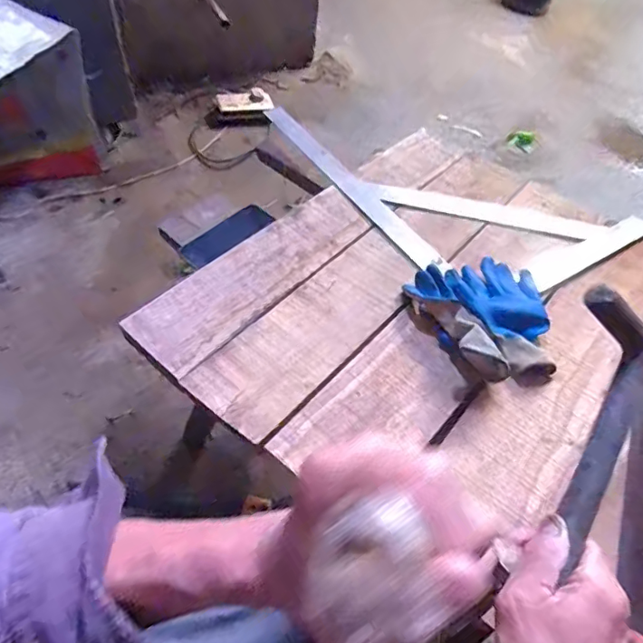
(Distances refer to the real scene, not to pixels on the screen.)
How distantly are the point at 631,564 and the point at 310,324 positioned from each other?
43.6 centimetres

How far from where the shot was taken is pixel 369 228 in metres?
0.784

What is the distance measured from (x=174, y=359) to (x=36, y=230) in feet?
3.386

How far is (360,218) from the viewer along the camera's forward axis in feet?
2.612

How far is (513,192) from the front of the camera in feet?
2.905

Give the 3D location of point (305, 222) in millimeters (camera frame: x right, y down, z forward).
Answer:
(-25, -154, 782)

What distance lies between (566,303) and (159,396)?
82.6 centimetres

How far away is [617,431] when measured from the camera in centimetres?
35.8

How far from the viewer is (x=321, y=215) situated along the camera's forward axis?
793mm

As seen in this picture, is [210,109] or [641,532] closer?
[641,532]

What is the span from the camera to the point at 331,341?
65.5 centimetres

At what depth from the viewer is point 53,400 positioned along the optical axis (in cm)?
108.4

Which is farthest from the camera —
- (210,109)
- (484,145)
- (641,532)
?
(484,145)

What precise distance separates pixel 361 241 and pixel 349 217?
0.176 feet

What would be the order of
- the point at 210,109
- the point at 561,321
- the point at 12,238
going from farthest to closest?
the point at 210,109
the point at 12,238
the point at 561,321

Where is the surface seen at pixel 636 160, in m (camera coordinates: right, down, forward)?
(1.227, -0.627, 1.968)

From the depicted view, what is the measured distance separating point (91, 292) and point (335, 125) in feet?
3.529

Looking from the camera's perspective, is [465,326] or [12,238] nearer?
[465,326]

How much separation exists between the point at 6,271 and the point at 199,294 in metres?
0.929

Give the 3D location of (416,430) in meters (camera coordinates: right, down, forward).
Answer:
(0.111, 0.128, 0.590)

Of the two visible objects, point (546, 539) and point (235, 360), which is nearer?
point (546, 539)

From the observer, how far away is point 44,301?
1254mm

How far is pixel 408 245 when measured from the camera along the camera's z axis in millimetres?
763
